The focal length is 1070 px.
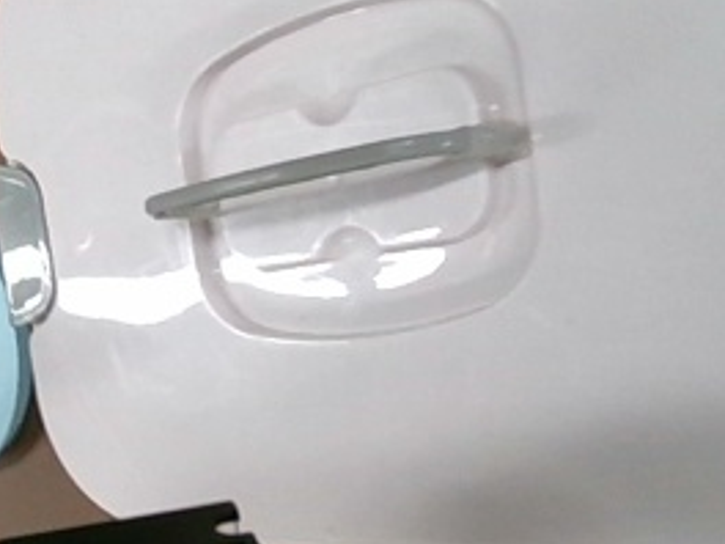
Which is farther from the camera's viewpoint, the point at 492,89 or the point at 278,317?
the point at 278,317

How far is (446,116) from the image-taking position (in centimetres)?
30.9

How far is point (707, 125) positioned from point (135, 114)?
0.20 meters

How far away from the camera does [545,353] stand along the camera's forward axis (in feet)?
0.98

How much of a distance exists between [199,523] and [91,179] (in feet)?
0.86

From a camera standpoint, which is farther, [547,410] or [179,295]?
[179,295]

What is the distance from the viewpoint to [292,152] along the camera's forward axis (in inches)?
13.37

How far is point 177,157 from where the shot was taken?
0.37m

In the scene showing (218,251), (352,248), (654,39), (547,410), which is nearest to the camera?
(654,39)

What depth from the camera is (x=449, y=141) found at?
0.924 ft

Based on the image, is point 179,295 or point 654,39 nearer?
point 654,39

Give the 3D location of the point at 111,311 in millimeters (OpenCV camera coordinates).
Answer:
(-95, 15, 393)

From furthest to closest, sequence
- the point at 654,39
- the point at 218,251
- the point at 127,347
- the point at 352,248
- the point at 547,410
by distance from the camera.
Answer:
1. the point at 127,347
2. the point at 218,251
3. the point at 352,248
4. the point at 547,410
5. the point at 654,39

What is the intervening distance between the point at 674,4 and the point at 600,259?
0.211 ft

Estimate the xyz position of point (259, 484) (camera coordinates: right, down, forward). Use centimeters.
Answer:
(-3.6, 7.3, 36.2)

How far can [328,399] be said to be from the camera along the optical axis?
342 millimetres

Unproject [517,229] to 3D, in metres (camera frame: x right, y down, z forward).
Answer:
(0.041, -0.011, 0.299)

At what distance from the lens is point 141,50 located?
37.2 centimetres

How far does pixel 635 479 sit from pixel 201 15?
199 millimetres

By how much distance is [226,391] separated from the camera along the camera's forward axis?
1.201 ft

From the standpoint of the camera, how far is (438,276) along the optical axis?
31.5 cm

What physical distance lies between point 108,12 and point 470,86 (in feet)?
0.49

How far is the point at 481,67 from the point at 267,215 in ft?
0.29
